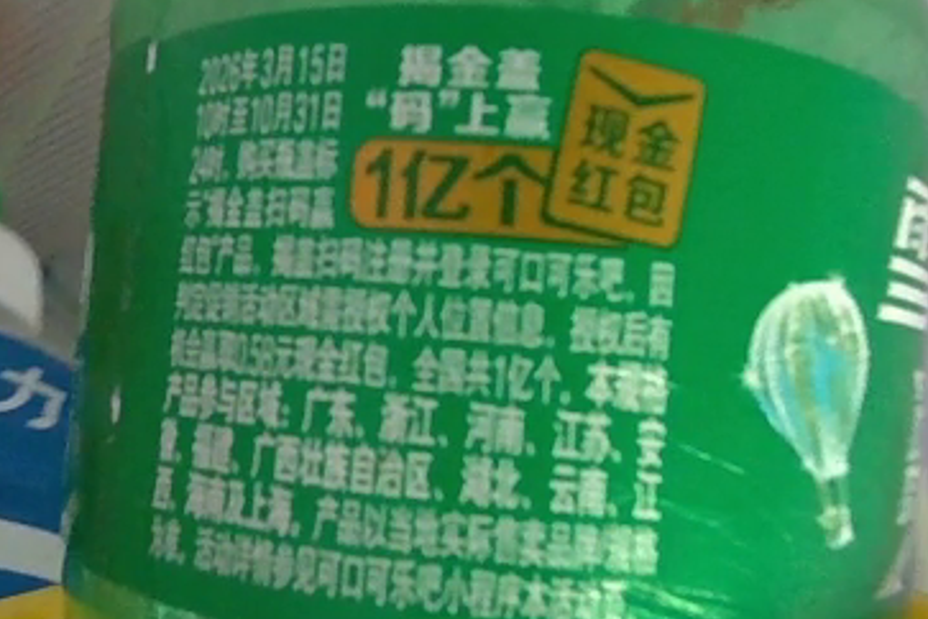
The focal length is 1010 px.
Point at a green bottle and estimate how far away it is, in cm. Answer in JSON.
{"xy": [515, 198], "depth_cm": 6.1}
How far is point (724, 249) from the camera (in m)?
0.063
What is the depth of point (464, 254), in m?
0.061
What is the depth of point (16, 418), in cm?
12.5
